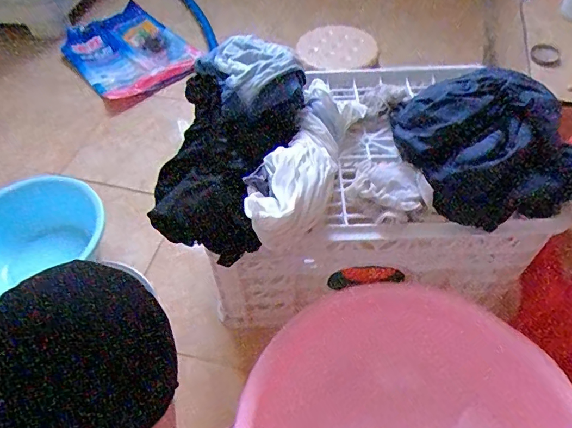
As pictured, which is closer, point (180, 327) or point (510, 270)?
point (510, 270)

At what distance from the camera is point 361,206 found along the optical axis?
0.541 m

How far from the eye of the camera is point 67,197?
0.821 metres

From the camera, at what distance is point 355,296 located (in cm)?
60.3

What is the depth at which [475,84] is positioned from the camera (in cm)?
50.7

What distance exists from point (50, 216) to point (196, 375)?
1.513 ft

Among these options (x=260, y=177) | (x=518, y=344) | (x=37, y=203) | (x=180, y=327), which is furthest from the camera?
(x=37, y=203)

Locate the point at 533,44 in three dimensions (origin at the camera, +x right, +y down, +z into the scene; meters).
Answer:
(0.526, -0.362, 0.909)

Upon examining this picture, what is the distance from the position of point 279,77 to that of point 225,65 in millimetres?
79

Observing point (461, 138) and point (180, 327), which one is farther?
point (180, 327)

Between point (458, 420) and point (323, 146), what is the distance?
0.419m

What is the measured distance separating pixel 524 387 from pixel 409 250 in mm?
240

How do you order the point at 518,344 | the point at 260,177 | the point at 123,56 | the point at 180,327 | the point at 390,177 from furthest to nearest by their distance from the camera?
1. the point at 123,56
2. the point at 180,327
3. the point at 518,344
4. the point at 390,177
5. the point at 260,177

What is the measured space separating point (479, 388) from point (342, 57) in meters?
0.734

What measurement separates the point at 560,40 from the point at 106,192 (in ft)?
3.326

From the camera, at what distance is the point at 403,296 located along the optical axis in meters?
0.615

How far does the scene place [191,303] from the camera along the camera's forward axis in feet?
2.508

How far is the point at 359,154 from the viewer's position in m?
0.595

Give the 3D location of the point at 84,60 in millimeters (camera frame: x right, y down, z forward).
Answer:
(-555, -424, 1173)

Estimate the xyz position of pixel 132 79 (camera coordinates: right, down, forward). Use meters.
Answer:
(-0.443, -0.388, 1.230)

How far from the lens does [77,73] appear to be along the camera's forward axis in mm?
1133

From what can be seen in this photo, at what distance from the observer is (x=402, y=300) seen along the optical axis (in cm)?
61.6

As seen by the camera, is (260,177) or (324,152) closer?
(260,177)
